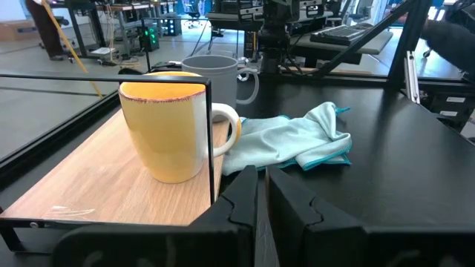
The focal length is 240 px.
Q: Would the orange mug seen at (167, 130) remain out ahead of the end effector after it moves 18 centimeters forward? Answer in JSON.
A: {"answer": false}
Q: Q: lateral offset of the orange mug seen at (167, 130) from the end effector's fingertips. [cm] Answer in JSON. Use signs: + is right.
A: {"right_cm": -7.5}
